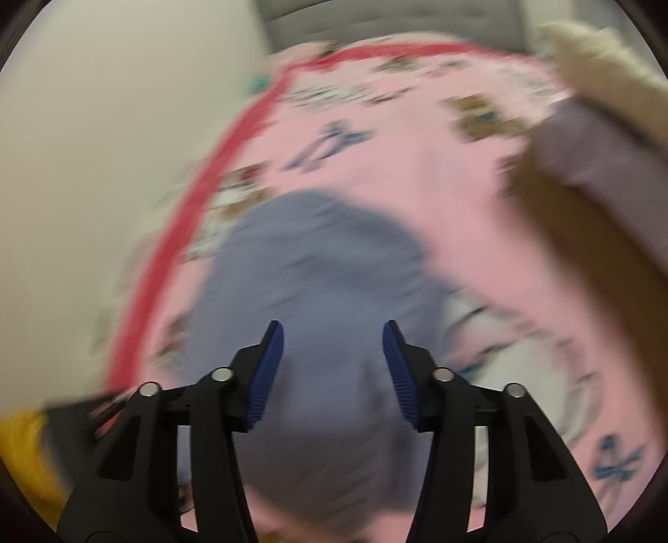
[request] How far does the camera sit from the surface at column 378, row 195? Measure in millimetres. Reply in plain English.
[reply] 375 mm.
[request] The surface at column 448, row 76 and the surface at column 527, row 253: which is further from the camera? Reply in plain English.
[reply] The surface at column 448, row 76 is more distant.
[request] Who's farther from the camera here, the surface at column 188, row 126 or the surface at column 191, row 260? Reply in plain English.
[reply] The surface at column 188, row 126 is the farther one.
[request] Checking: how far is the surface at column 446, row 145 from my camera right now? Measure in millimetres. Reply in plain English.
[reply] The surface at column 446, row 145 sits about 391 mm away.
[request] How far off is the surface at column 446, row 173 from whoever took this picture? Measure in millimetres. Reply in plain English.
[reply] Close to 358 mm.
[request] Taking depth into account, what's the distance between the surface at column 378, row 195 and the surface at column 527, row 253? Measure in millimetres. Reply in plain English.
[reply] Straight line: 230 mm.
